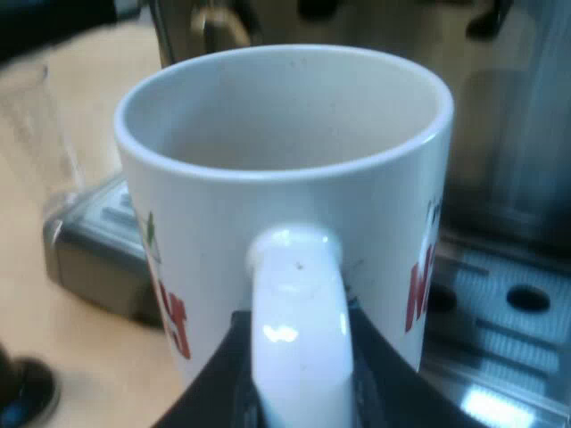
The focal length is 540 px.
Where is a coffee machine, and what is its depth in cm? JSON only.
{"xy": [498, 336], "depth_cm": 23.3}
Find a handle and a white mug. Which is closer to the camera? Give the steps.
Handle: at (302, 351), depth ≈ 8.9 cm
White mug: at (304, 182), depth ≈ 11.6 cm
Depths: 8.9 < 11.6
Closer to the camera: handle
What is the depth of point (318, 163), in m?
0.187
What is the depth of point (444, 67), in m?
0.268
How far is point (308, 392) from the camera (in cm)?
8.5
